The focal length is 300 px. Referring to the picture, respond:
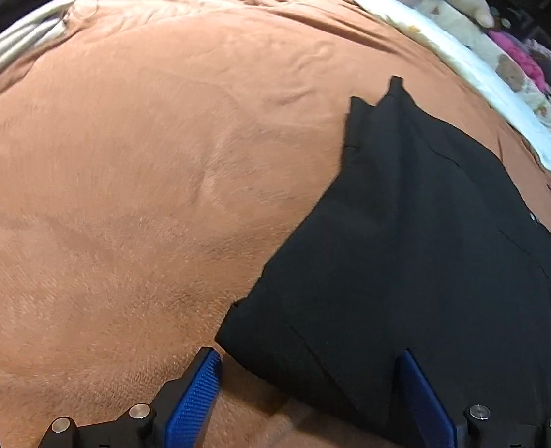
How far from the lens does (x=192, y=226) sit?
140mm

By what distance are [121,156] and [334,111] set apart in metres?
0.183

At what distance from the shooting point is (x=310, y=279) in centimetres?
12.3

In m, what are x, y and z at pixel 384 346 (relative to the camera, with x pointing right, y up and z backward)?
(0.048, -0.054, -0.117)

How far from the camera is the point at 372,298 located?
5.08 inches

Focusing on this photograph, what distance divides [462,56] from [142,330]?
3.522 feet

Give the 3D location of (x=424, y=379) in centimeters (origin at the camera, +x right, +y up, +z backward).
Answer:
(4.8, -4.9, -7.7)

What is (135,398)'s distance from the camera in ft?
0.292

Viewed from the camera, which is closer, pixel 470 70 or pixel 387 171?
pixel 387 171

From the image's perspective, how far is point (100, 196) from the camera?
131mm

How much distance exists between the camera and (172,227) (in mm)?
136

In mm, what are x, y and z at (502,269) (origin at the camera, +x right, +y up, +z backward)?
(193, -32, -198)

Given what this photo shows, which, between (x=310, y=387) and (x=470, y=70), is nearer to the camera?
(x=310, y=387)

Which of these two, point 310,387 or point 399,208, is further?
point 399,208

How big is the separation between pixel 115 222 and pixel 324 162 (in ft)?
0.457

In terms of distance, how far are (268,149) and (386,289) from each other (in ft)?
0.372

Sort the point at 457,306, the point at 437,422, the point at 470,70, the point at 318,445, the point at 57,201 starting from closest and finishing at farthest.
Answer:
the point at 437,422
the point at 318,445
the point at 57,201
the point at 457,306
the point at 470,70

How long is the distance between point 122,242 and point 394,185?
154mm

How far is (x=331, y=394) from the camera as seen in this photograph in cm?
10.1

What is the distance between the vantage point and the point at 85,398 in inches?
3.21

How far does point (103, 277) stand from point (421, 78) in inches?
22.97

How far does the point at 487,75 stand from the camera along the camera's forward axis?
2.458 feet

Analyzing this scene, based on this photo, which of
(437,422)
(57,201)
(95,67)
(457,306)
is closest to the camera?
(437,422)
